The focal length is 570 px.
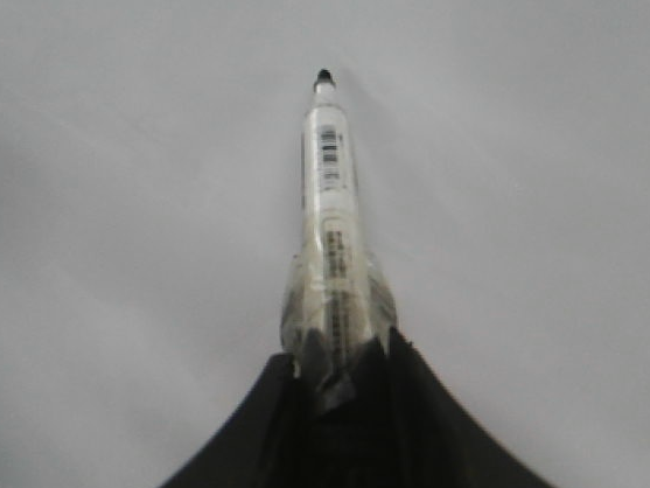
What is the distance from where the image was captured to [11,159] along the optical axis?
1.001ft

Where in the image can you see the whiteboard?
(549, 147)

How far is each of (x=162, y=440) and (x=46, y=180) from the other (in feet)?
0.478

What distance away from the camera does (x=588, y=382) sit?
185mm

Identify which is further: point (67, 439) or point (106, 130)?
point (67, 439)

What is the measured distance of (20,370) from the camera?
1.159ft

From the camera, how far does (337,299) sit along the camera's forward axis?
0.443 feet

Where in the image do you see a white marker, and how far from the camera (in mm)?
(328, 206), 201 mm

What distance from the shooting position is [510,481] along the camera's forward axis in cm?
7.0

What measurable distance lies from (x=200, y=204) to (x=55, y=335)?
141 millimetres

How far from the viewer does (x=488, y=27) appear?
185 millimetres

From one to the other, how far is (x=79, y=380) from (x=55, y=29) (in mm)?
184

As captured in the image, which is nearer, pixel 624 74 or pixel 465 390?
pixel 624 74

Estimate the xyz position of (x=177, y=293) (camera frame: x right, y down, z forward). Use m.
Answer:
(-0.068, 0.023, 0.269)

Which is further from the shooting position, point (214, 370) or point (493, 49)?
point (214, 370)

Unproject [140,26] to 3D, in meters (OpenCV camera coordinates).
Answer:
(-0.076, -0.090, 0.239)

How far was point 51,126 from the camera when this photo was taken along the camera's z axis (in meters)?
0.283

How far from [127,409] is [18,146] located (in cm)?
14.8

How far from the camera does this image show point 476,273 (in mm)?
195
